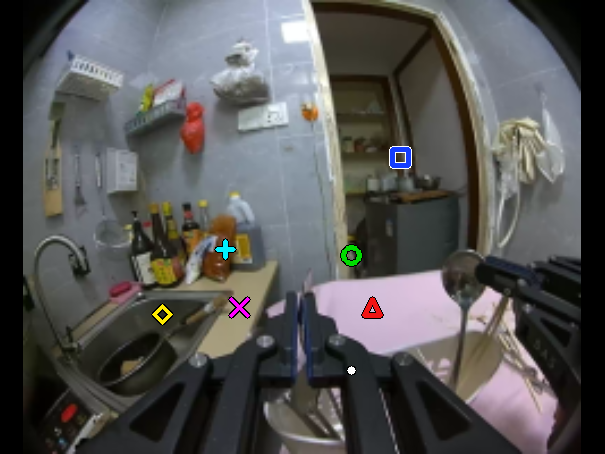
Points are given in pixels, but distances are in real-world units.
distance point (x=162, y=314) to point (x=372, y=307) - 0.554 m.
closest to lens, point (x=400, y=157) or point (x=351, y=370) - Point (x=351, y=370).
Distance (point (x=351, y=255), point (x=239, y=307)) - 1.328 m.
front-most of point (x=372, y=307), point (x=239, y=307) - Point (x=372, y=307).
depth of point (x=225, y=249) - 0.619 m.
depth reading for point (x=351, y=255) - 1.668 m.
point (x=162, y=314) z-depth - 0.507 m.
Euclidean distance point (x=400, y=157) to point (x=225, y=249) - 1.833 m.
